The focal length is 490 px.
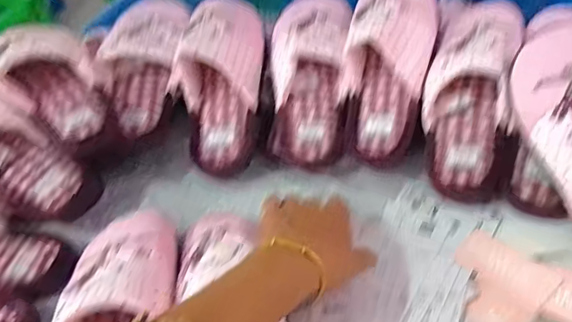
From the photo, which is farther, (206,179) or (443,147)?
(206,179)

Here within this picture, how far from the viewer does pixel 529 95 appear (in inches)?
17.94

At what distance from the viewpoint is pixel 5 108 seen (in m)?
0.60

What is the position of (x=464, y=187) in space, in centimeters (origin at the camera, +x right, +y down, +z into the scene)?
(19.3, 2.8, 50.6)

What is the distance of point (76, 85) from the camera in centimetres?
64.2

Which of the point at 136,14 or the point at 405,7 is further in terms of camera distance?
the point at 136,14

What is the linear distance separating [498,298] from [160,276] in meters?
0.31

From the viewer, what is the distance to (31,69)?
0.63m

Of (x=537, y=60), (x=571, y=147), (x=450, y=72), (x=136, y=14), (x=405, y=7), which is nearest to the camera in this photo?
(x=571, y=147)

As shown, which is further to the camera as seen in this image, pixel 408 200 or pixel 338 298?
pixel 408 200

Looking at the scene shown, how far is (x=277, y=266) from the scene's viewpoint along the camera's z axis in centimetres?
37.0

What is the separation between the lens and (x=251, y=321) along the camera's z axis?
340mm

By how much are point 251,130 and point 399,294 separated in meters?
0.28

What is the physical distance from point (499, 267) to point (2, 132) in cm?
57.0

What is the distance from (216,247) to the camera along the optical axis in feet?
1.52

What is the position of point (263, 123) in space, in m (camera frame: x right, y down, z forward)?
(-0.026, -0.048, 0.635)

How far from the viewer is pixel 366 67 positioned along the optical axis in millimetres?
605

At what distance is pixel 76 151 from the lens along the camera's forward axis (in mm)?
576

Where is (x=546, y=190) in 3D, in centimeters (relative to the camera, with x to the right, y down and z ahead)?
(26.8, 3.0, 47.4)

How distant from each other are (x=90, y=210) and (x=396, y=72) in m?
0.40

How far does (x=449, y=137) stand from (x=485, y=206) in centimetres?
8.7

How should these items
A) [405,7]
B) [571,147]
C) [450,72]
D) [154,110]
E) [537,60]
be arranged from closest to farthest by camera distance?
[571,147], [537,60], [450,72], [405,7], [154,110]

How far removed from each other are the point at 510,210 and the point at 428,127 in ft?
0.42
